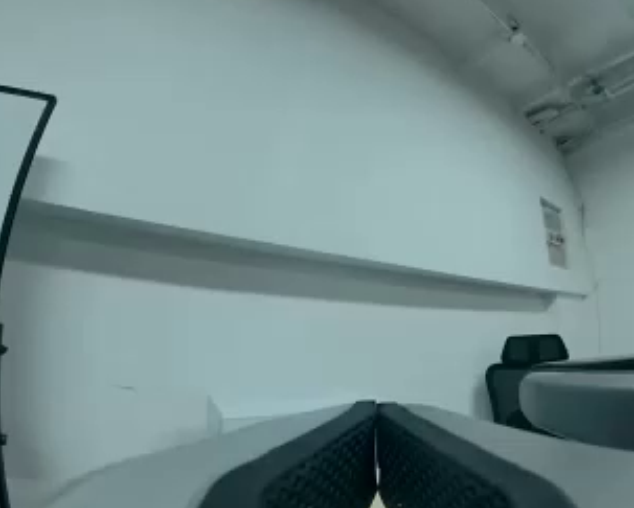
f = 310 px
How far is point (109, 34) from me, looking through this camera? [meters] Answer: Roughly 0.91 metres
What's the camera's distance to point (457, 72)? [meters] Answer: Roughly 1.92 metres
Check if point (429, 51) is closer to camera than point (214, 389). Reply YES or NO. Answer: NO
